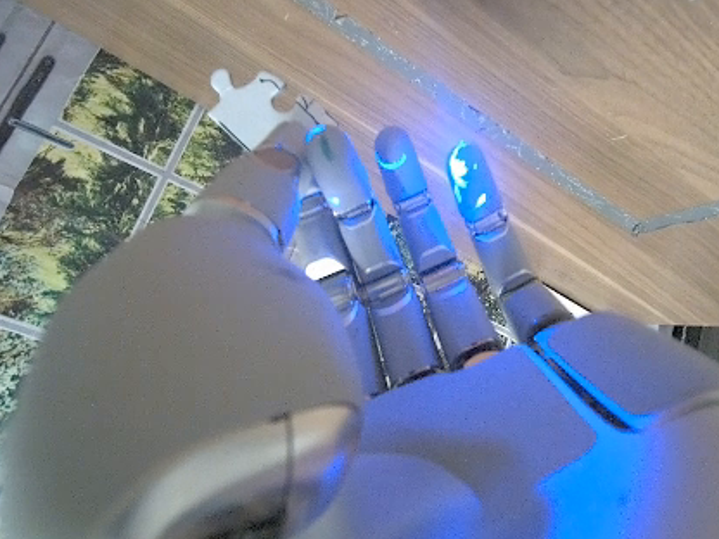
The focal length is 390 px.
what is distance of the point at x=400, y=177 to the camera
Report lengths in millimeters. 150
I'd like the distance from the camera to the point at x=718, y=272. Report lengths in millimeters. 327
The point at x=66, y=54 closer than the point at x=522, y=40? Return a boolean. False
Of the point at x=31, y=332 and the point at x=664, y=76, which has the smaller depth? point at x=664, y=76
